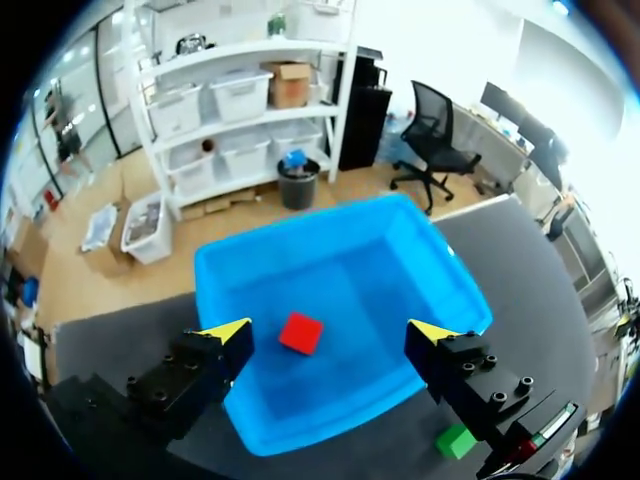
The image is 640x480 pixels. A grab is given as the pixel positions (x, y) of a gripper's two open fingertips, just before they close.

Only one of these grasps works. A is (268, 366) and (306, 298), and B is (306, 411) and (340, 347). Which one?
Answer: A

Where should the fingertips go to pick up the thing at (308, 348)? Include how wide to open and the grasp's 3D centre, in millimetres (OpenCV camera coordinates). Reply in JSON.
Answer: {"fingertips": [[275, 326], [327, 347]], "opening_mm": 52, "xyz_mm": [-26, 87, 183]}

